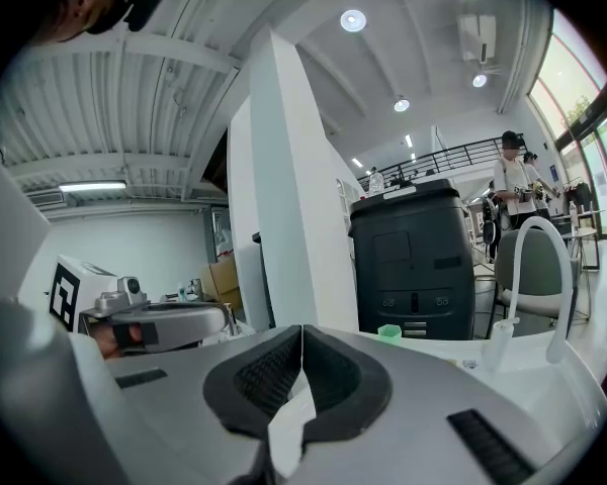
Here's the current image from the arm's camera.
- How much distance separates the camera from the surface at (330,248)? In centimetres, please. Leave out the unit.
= 46.1
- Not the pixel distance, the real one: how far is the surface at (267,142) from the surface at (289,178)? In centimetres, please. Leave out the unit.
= 20.2
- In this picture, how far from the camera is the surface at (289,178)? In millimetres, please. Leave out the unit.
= 412
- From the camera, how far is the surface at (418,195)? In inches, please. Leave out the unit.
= 19.5
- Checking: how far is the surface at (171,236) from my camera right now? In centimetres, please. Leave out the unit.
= 269.3
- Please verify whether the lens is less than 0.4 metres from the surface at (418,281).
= no
